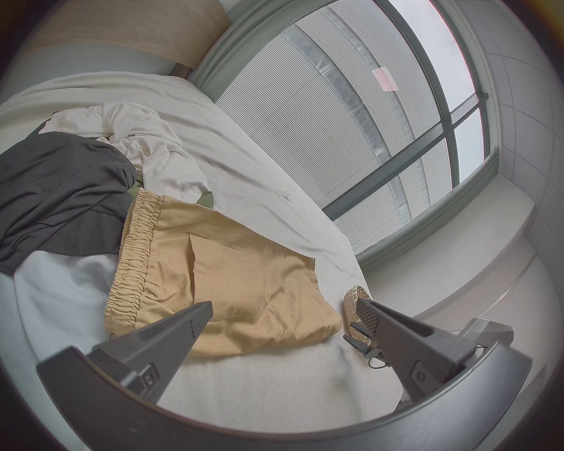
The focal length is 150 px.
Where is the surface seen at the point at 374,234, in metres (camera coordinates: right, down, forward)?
(1.060, 0.101, 1.610)

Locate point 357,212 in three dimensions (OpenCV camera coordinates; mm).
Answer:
(737, -124, 1429)

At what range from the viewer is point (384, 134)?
1069 mm

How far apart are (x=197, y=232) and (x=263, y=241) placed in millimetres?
159

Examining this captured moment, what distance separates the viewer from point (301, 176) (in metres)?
1.28

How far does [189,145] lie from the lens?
1.163 ft

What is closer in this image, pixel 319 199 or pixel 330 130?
pixel 330 130

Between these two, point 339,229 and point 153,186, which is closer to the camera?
point 153,186

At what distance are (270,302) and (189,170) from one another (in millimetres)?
302

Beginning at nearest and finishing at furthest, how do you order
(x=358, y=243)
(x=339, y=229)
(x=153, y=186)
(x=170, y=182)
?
(x=153, y=186) → (x=170, y=182) → (x=339, y=229) → (x=358, y=243)

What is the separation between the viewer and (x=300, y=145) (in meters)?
1.12

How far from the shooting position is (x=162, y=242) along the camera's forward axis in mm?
150

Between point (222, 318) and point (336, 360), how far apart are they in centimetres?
34.5

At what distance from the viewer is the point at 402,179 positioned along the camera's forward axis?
122.6 cm

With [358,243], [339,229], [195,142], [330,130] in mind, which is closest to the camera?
[195,142]

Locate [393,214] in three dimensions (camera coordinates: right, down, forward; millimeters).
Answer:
(1218, -115, 1462)

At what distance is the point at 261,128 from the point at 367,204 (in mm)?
1154

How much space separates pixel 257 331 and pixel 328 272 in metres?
0.46

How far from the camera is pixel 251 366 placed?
0.18 metres

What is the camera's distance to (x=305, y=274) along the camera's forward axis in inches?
17.57

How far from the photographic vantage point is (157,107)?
31.3 cm

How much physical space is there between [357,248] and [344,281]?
3.883 feet

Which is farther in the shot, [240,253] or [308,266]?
[308,266]
